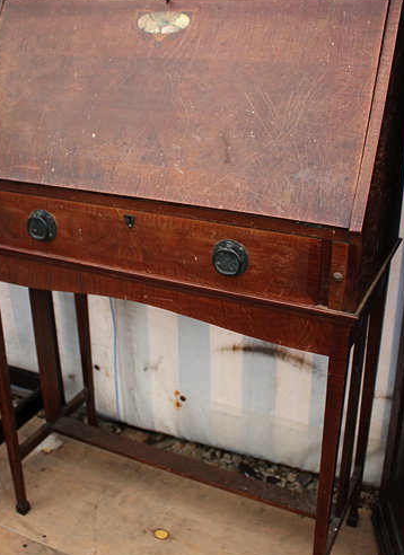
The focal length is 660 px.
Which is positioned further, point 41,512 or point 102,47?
point 41,512

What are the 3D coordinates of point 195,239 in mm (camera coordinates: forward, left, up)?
(1453, 14, 83)

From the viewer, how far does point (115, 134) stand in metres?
1.53

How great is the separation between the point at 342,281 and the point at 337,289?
0.08ft

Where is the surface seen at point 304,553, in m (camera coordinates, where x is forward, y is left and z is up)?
(2.07, -0.32, -0.87)

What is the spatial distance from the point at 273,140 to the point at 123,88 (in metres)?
0.40

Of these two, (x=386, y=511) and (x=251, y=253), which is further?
(x=386, y=511)

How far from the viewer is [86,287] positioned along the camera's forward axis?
1.67 metres

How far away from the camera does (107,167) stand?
59.8 inches

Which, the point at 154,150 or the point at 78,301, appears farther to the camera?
the point at 78,301

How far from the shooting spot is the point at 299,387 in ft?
7.43

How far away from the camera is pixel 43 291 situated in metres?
2.27

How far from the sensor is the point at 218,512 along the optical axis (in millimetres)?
2225

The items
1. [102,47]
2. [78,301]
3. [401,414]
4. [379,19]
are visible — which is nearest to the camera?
[379,19]

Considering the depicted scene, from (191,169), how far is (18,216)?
50cm

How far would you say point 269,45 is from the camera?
56.7 inches

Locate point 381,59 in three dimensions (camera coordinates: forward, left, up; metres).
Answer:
(1.33, -0.36, 0.43)

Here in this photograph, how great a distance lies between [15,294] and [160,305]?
1303mm

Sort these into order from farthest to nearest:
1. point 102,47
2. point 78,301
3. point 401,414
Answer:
point 78,301 > point 401,414 > point 102,47

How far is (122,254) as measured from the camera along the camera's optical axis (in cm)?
156

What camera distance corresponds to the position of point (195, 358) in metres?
2.41

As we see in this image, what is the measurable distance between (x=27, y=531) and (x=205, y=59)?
1.58 m

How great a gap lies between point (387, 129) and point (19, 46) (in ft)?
3.10
